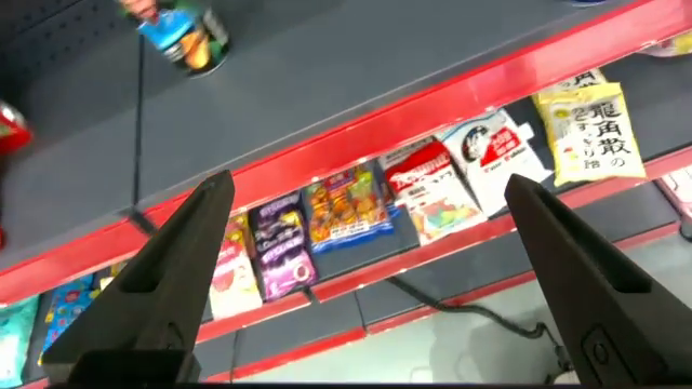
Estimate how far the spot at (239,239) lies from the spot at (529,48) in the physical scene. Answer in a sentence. The 3D distance between the spot at (529,48) and the spot at (239,239) comes to 620 millimetres.
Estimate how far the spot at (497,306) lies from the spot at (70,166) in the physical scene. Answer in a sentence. The 3D distance between the spot at (70,166) and the spot at (497,306) comes to 1027 millimetres.
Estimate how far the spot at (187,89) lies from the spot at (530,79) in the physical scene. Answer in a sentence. The 3D distance between the spot at (530,79) and the spot at (187,89) comes to 336 millimetres.
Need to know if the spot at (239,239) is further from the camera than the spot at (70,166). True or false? true
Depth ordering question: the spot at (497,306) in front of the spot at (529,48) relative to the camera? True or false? false
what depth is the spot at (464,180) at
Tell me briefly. The camera depth at the spot at (464,180) is 667 millimetres.
